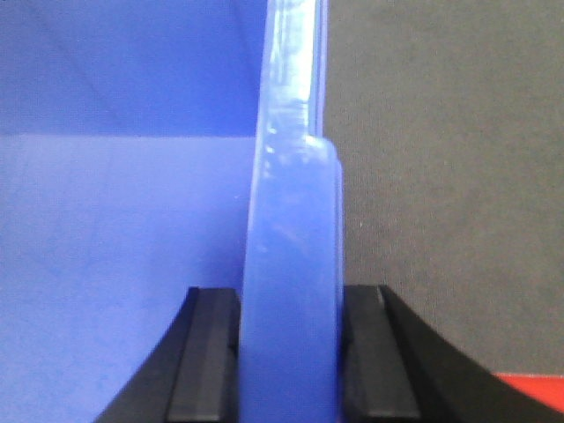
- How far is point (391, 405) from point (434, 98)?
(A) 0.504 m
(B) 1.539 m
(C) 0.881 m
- (A)
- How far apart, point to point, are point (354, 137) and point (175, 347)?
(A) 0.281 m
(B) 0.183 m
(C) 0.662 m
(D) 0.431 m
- (D)
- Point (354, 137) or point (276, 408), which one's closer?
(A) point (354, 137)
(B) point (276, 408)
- (B)
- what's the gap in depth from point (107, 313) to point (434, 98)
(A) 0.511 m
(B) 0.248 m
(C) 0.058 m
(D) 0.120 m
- (B)
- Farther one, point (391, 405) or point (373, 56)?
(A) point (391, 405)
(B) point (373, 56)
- (B)
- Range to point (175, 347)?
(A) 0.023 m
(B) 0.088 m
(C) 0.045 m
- (B)
